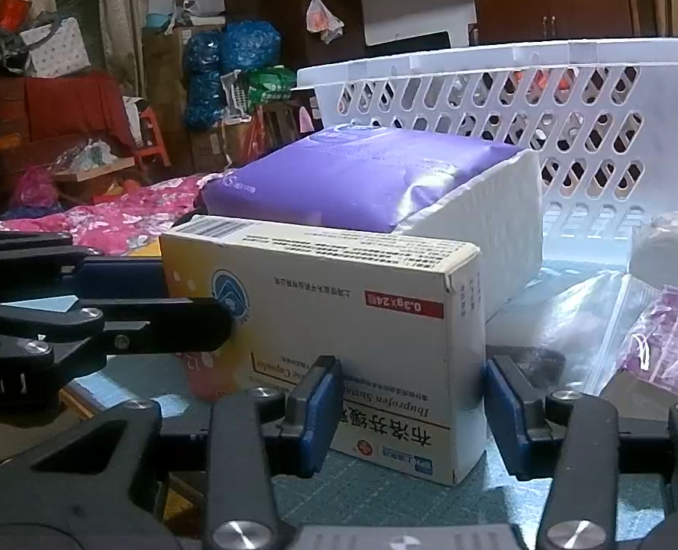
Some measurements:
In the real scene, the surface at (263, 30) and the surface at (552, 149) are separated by 10.7 ft, point to point.
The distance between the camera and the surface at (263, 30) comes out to 10.5 ft.
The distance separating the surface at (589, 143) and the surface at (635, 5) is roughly 7.6 ft.
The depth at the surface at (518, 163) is 0.7 ft.
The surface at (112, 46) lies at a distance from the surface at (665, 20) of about 10.9 ft.
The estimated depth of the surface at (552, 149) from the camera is 1.0 ft.
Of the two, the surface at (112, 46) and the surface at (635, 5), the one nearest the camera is the surface at (635, 5).
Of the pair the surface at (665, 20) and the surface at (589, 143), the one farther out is the surface at (665, 20).
